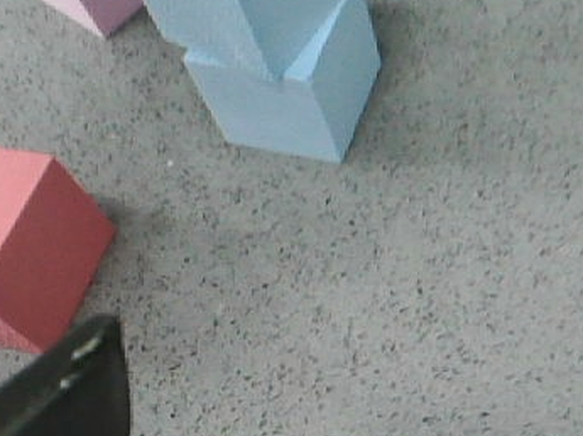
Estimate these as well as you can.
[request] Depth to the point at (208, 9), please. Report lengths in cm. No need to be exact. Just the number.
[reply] 31
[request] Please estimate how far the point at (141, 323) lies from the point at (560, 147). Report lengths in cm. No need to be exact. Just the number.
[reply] 19
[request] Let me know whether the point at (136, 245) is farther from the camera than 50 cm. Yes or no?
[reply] No
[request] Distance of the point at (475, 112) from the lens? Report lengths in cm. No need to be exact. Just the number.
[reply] 37
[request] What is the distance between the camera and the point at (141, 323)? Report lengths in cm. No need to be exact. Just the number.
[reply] 36
